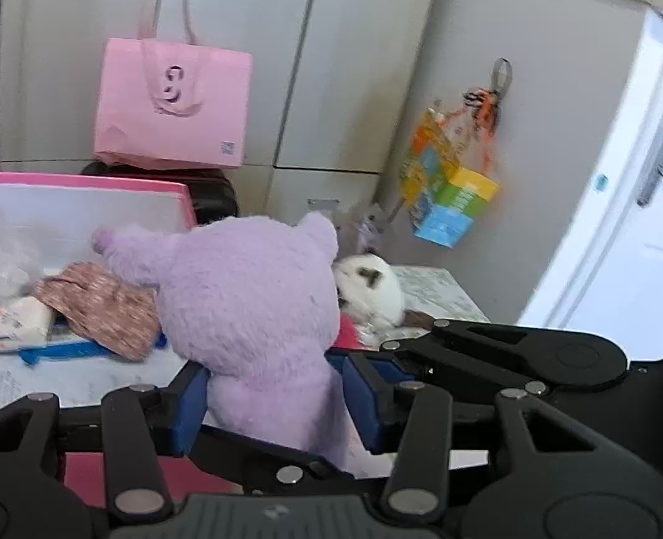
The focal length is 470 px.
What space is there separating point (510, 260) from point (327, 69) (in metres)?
0.632

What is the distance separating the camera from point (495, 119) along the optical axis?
951mm

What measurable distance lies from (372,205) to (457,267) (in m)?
0.421

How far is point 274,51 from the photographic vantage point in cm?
101.0

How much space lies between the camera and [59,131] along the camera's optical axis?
888 millimetres

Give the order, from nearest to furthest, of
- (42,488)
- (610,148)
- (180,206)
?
(42,488)
(180,206)
(610,148)

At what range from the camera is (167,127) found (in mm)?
872

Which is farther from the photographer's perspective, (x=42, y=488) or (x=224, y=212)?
(x=224, y=212)

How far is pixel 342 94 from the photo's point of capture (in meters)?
1.153

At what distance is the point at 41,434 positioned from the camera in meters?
0.071

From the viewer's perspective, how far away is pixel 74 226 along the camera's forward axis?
393 millimetres

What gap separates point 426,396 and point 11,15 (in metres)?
1.047

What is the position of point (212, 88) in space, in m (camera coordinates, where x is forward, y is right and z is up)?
(0.896, -0.240, 0.377)

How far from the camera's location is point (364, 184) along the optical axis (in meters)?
1.362

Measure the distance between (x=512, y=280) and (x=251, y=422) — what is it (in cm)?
88.2

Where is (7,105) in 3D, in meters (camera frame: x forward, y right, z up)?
(0.794, -0.698, 0.361)

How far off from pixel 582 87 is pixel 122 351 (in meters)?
0.855

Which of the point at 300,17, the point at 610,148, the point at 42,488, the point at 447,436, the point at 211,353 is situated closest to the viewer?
the point at 42,488

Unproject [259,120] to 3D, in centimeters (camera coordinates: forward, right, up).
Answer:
(110.0, -17.3, 36.6)

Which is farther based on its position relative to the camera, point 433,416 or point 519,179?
point 519,179

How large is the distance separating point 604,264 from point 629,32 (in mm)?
474

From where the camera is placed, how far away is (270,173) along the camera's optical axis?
3.952 feet

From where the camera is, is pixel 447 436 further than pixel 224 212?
No
